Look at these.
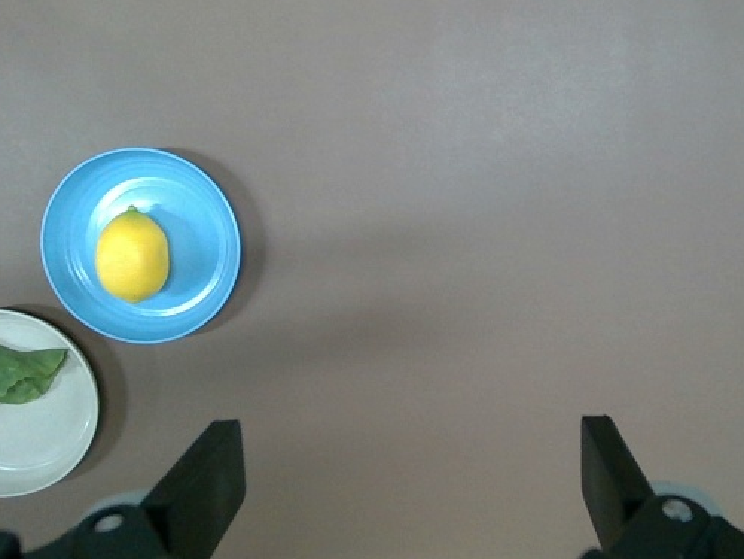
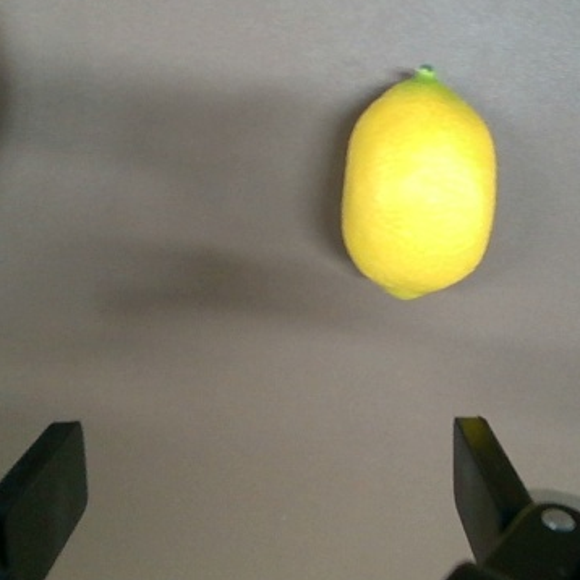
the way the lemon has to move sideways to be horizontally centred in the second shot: left.
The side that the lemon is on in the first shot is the left.
